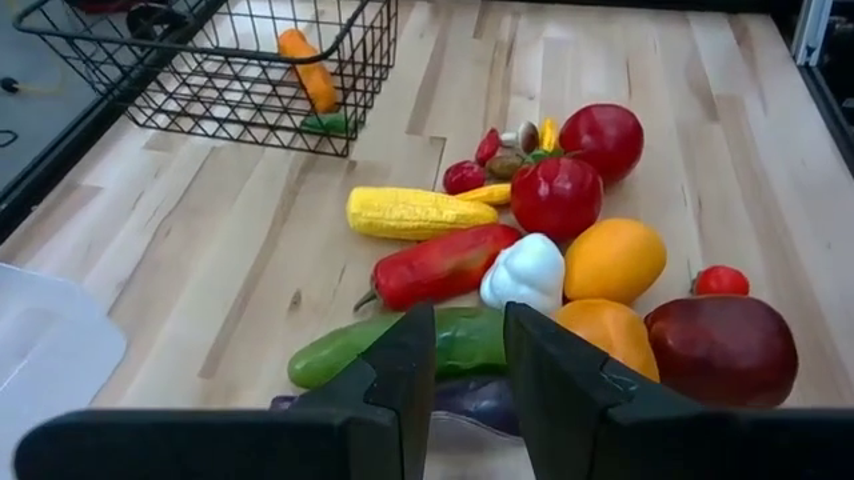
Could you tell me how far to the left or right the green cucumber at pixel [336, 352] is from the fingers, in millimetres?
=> 69 mm to the left or so.
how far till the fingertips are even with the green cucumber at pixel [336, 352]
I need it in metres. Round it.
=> The green cucumber at pixel [336, 352]: 0.13 m.
